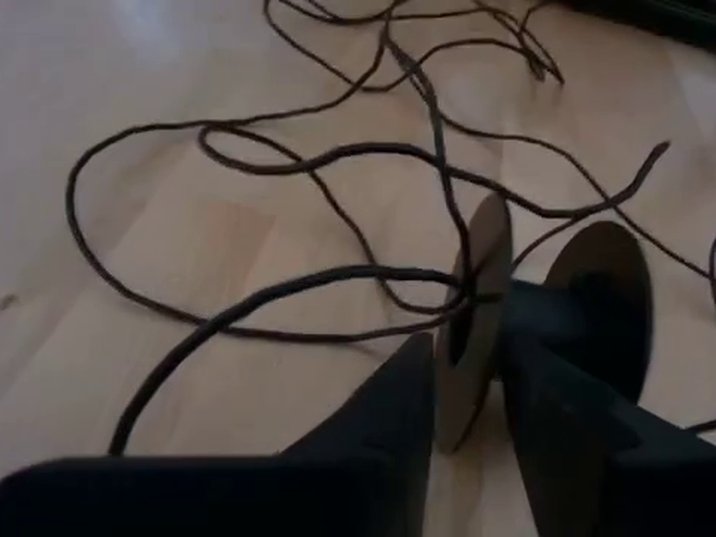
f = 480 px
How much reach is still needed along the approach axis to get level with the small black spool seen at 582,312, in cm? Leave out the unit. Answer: 1.6
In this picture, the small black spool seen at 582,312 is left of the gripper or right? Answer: right
